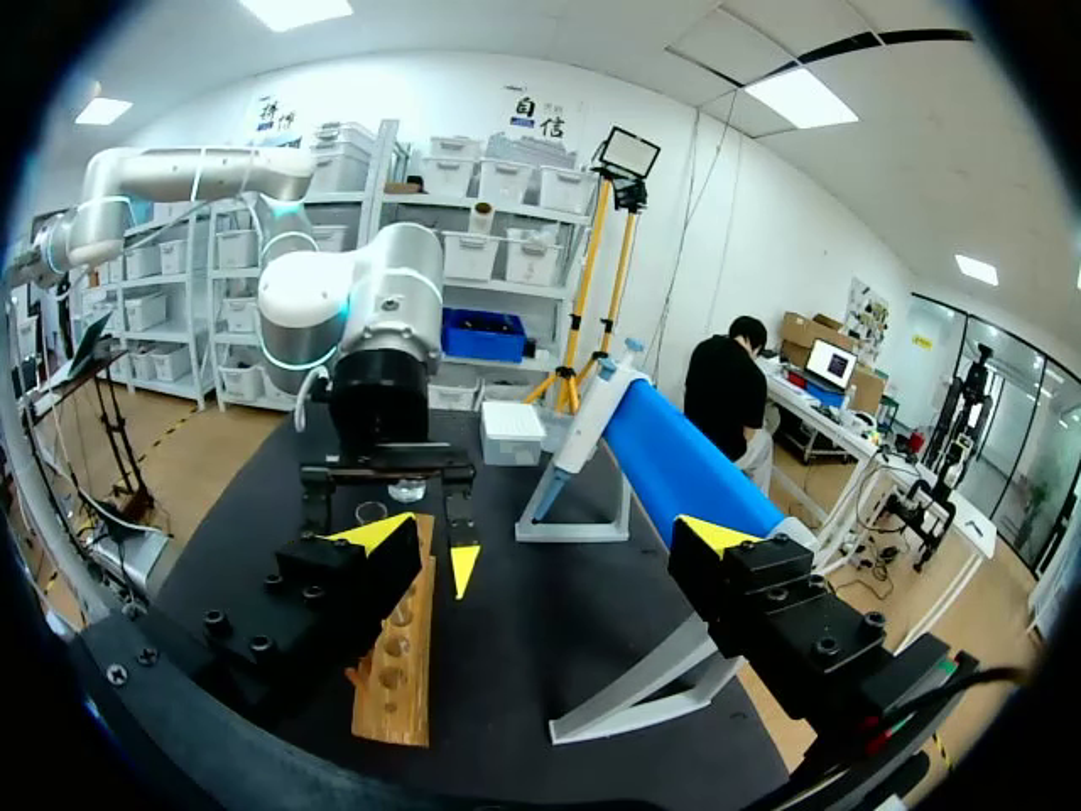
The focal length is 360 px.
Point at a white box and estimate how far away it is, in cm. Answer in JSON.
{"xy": [510, 431], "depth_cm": 61.6}
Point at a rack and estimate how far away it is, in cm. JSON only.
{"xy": [397, 664], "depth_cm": 19.3}
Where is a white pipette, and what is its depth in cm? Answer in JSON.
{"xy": [583, 421], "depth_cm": 33.7}
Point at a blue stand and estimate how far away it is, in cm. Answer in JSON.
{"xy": [676, 462], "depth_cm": 23.3}
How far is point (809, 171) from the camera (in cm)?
212.3
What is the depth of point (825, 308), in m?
2.808
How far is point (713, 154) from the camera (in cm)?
210.0
